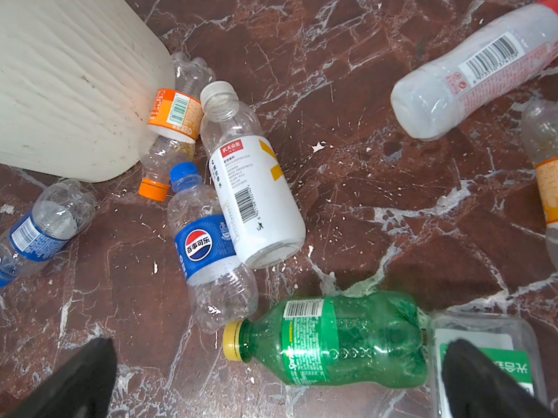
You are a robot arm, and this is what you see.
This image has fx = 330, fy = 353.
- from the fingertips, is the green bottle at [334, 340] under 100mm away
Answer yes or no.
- no
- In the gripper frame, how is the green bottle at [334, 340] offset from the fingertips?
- 42mm right, 130mm down and 102mm forward
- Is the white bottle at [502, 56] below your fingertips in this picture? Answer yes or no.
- no
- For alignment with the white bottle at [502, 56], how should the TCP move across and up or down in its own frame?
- 174mm right and 41mm up
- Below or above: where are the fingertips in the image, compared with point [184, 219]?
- below
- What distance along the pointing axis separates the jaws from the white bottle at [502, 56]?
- 204mm
